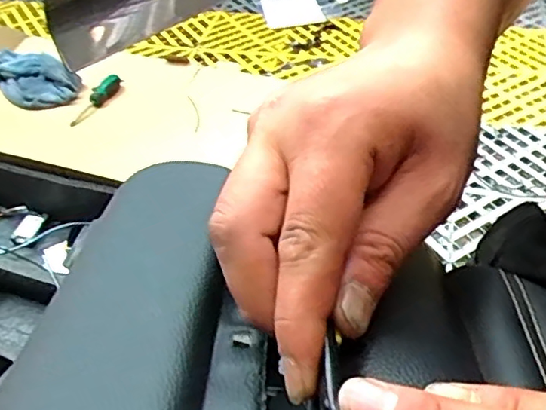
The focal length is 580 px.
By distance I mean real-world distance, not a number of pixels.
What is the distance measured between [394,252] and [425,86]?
0.195 feet

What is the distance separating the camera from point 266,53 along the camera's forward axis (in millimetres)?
1348

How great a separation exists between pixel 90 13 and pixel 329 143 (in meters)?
0.61

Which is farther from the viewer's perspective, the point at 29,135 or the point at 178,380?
the point at 29,135

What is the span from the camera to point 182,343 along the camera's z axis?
0.19 metres

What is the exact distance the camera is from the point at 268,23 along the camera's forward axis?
1458mm

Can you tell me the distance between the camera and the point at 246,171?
0.20m

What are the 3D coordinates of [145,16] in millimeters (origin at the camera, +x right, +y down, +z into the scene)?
(-169, -250, 770)

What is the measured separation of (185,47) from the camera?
140.2 cm

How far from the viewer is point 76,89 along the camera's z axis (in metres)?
1.25

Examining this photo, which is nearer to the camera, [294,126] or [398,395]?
[398,395]

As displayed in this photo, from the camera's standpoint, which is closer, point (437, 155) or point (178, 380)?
point (178, 380)

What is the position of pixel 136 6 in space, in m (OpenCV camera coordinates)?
(-0.173, -0.252, 0.736)

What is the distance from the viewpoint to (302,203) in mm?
185

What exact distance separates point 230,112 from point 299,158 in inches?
41.69

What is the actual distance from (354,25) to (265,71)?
0.934ft

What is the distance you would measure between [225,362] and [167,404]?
0.121 ft

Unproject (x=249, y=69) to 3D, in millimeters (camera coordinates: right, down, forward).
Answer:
(-51, -303, 1298)

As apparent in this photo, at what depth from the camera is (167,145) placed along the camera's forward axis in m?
1.23

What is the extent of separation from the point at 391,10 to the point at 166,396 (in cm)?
19.0

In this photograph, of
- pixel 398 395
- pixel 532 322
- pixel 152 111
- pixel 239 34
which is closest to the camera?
pixel 398 395

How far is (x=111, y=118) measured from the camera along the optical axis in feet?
3.94

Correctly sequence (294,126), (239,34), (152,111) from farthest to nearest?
(239,34) > (152,111) > (294,126)
